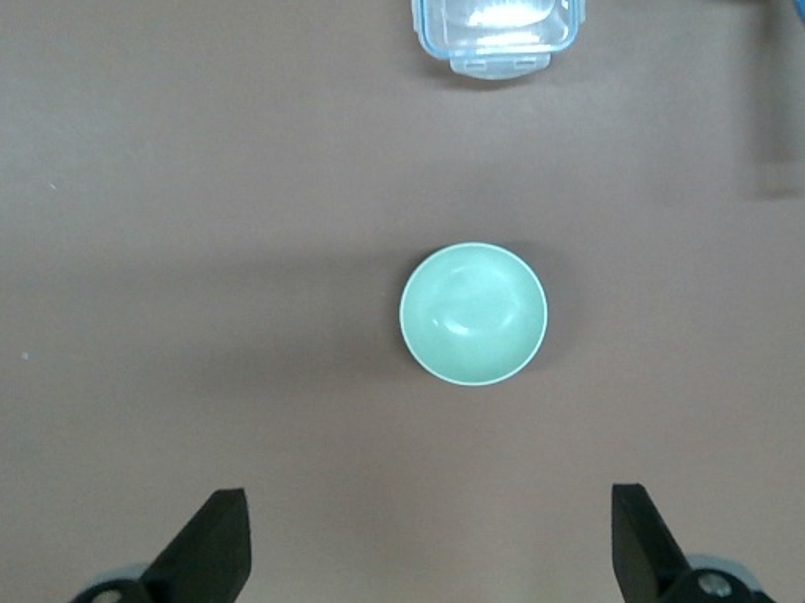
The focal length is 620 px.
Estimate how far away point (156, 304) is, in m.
0.603
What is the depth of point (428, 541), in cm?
64.7
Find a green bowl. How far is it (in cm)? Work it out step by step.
Position in the image: (473, 303)
Endpoints: (400, 315), (546, 315)
Size in pixels = 546 - 400 = 146 px
True size ≈ 13.7 cm
Depth = focal length × true size / size in pixels = 620 × 13.7 / 146 = 58.2 cm
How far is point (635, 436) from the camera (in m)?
0.621
